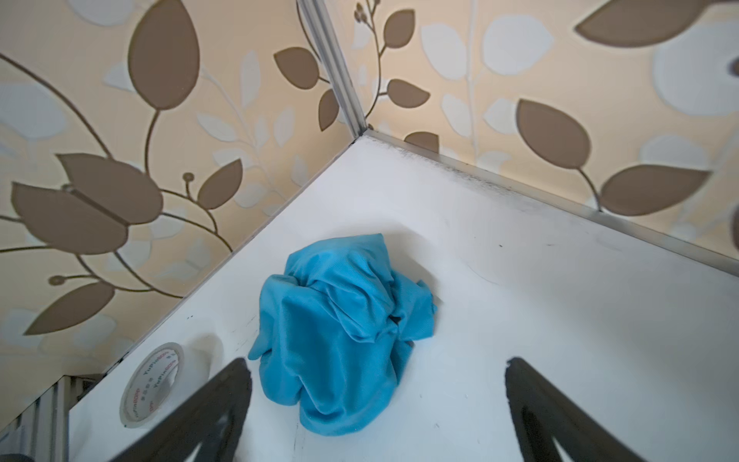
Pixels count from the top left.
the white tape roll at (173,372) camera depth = 40.5 cm.
